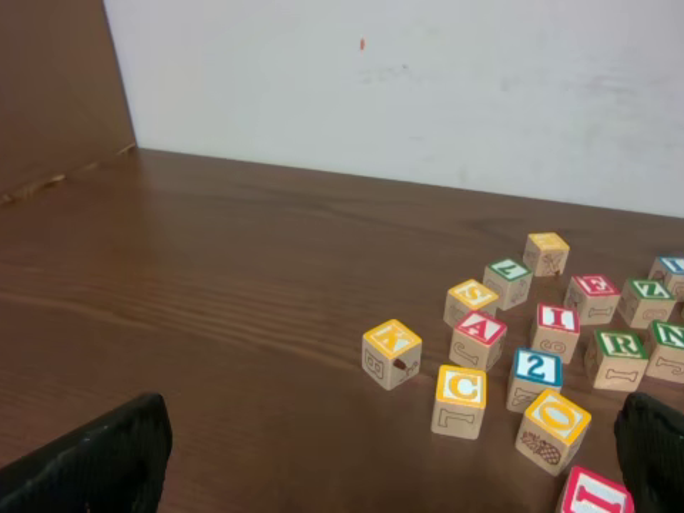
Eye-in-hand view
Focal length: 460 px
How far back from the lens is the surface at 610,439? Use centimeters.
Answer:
It's roughly 27.1 cm from the lens.
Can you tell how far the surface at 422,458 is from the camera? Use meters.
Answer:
Estimated at 0.267 m.
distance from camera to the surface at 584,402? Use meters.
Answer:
Around 0.296 m.
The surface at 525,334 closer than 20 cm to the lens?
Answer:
no
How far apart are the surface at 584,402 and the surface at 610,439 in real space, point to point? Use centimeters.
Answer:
It's about 3.0 cm.
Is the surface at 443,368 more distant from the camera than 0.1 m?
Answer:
yes
